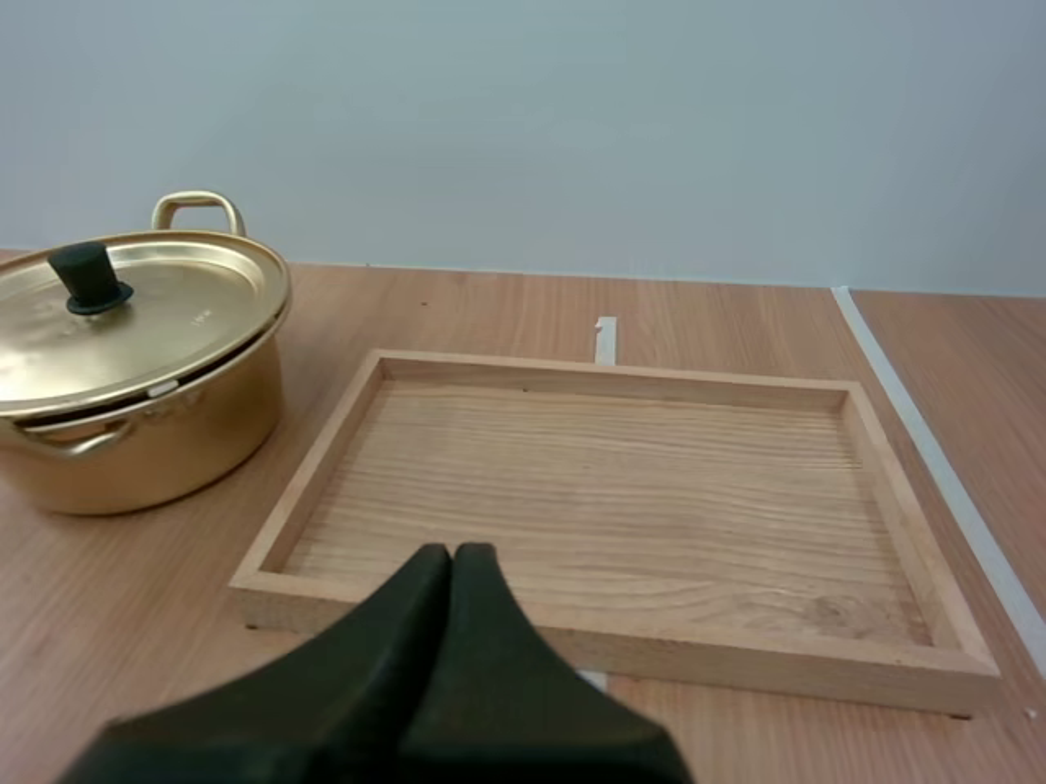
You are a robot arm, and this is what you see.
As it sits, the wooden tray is 24 mm tall.
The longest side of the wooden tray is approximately 260 mm.
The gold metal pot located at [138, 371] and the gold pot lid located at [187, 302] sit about 56 mm from each other.
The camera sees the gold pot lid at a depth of 297 mm.
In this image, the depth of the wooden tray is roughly 265 mm.
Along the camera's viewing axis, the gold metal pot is 253 mm out.
